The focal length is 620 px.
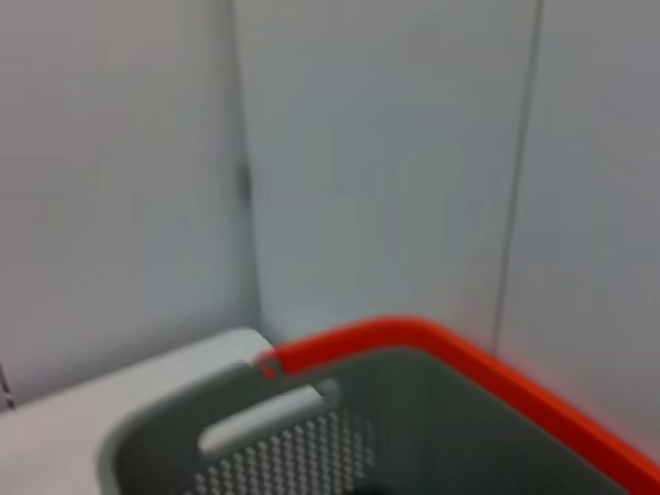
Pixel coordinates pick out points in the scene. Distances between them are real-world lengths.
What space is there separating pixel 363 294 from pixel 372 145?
14.9 cm

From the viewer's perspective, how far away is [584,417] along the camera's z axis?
0.390 meters

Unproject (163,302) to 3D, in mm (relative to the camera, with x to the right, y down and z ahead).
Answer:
(-206, 62, 747)

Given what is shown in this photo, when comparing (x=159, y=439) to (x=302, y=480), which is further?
(x=302, y=480)

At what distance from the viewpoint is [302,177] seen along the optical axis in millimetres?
621

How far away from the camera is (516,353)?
0.430 meters

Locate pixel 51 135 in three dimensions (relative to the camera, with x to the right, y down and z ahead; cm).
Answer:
(-26.9, -10.8, 59.4)

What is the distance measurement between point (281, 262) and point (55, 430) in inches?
11.66

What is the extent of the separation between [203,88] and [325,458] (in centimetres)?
39.1

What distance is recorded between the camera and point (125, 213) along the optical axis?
0.668 m

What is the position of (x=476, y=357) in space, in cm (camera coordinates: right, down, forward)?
(9.8, 7.5, 43.7)

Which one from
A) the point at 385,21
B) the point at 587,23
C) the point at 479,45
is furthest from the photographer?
the point at 385,21

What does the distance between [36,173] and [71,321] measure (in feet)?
0.577

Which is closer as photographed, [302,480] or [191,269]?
[302,480]

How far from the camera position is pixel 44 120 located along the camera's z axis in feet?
1.919

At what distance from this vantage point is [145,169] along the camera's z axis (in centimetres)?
66.0

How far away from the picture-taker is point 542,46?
1.130ft

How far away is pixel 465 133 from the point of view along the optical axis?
0.412m

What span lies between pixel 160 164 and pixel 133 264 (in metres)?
0.120

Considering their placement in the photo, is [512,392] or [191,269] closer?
[512,392]

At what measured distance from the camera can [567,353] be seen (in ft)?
1.284

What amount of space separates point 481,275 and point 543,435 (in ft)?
0.365

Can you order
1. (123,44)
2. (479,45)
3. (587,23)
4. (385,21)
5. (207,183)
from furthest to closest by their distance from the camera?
(207,183)
(123,44)
(385,21)
(479,45)
(587,23)
